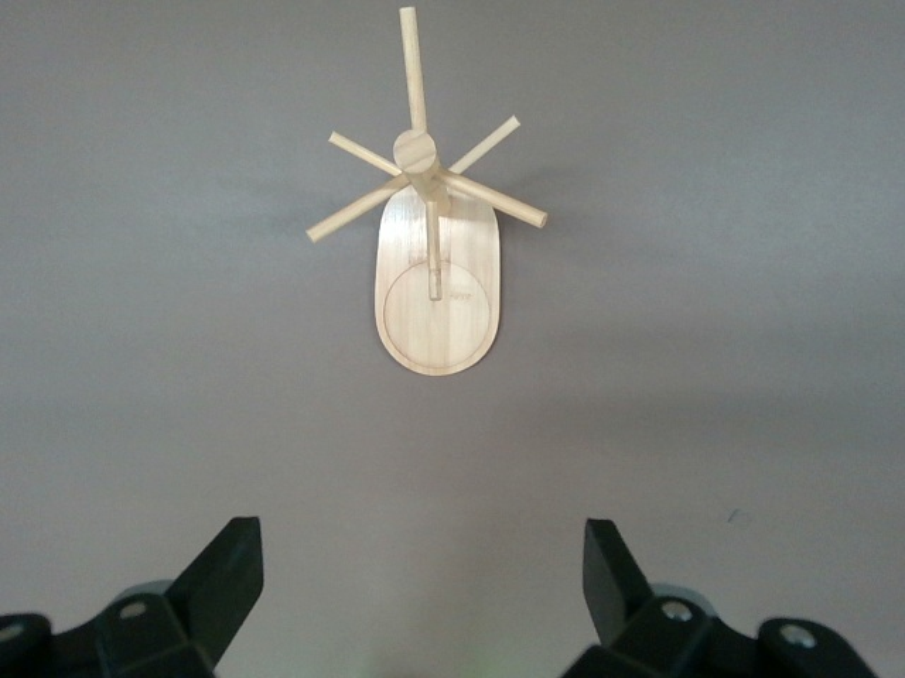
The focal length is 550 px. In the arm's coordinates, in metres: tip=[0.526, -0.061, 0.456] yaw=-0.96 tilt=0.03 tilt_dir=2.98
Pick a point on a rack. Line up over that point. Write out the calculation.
Rack: at (436, 276)
Spot straight below the gripper: (455, 357)
Offset right in the image ≈ -0.010 m
Offset up in the image ≈ 0.088 m
Image right, in the arm's axes = (cos(yaw), sin(yaw)) = (cos(-0.96), sin(-0.96)) = (0.574, -0.819)
Image up, in the arm's axes = (-sin(yaw), cos(yaw)) = (0.819, 0.574)
Move = offset right * image right + offset up * image up = -0.010 * (0.574, -0.819) + 0.088 * (0.819, 0.574) = (0.066, 0.059) m
Target = tip + move = (0.526, -0.061) + (0.066, 0.059) = (0.592, -0.002) m
Length of the move = sqrt(0.066^2 + 0.059^2) = 0.089 m
Already lined up (within 0.02 m)? 0.089 >= 0.02, so no
